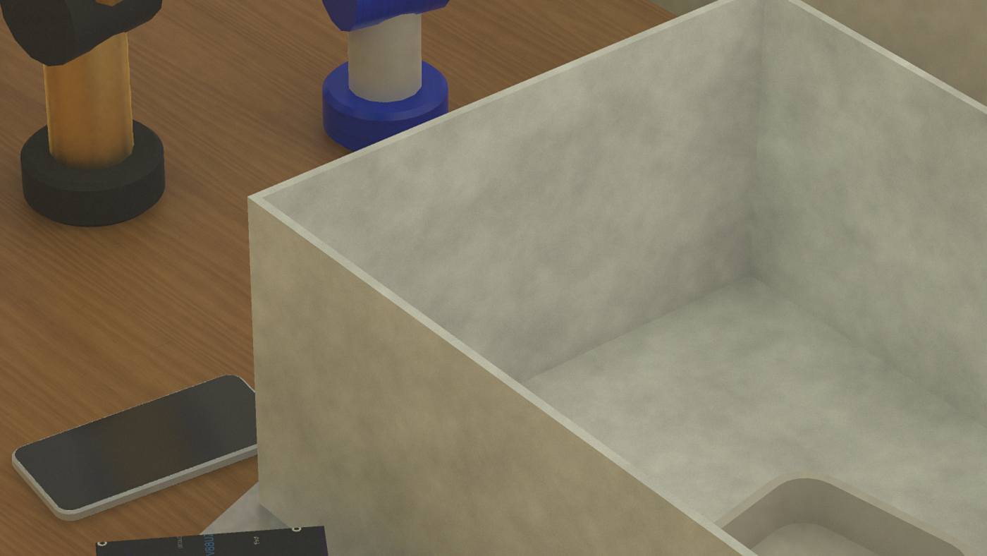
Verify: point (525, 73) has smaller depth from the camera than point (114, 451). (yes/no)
no
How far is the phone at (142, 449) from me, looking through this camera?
226 centimeters
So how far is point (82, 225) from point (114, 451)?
26 centimeters
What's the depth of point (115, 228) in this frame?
248 centimeters
